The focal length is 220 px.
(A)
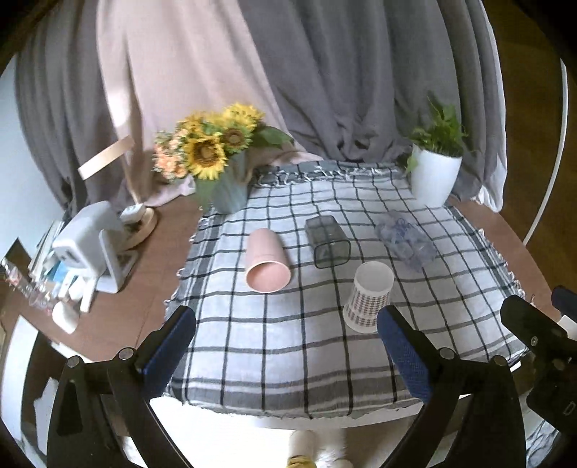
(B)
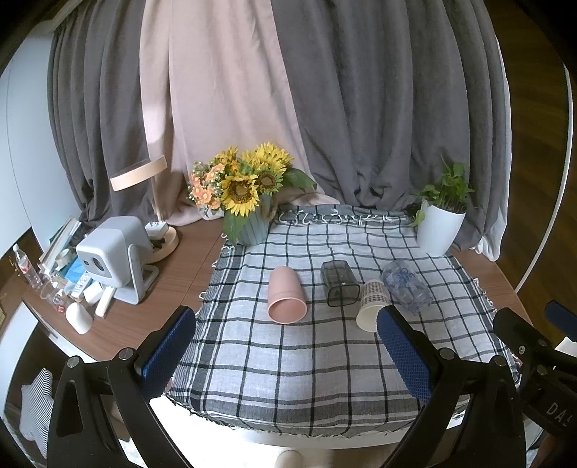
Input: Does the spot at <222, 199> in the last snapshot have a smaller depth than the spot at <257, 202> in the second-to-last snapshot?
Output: Yep
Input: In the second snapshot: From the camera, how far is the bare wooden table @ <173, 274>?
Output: 55.0 centimetres
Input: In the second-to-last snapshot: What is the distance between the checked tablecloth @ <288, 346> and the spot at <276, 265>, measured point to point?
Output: 13.8 centimetres
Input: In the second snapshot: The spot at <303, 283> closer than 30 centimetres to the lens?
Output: Nope
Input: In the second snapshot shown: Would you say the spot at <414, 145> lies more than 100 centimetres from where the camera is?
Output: Nope
